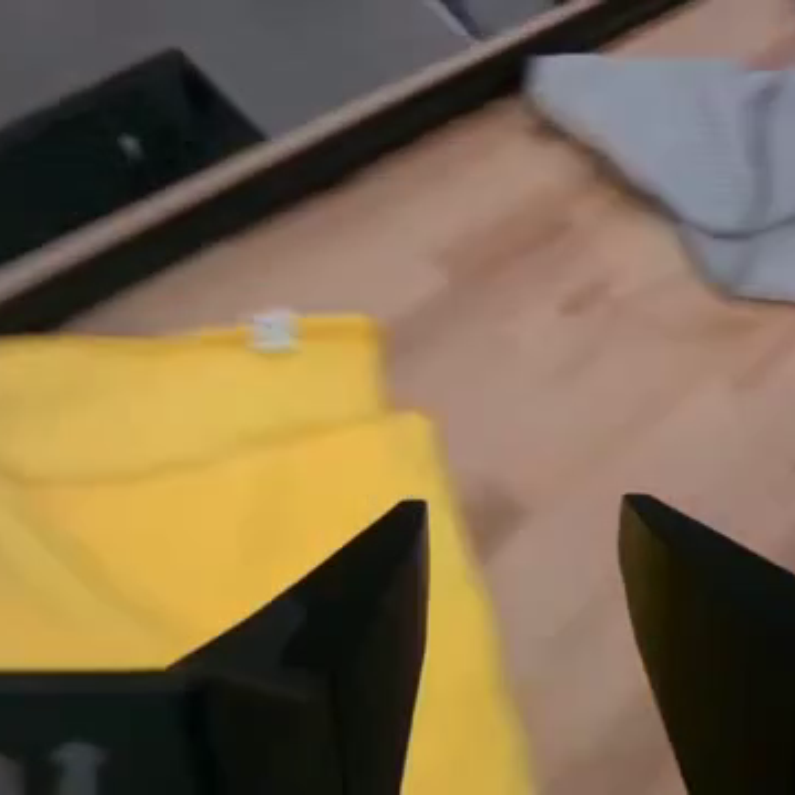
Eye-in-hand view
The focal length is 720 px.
The small white tag @ x=274, y=323 on the left side of the tool? Yes or no?
Yes.
Would the small white tag @ x=274, y=323 remain out ahead of the end effector after it moves 20 cm forward? Yes or no?
Yes.
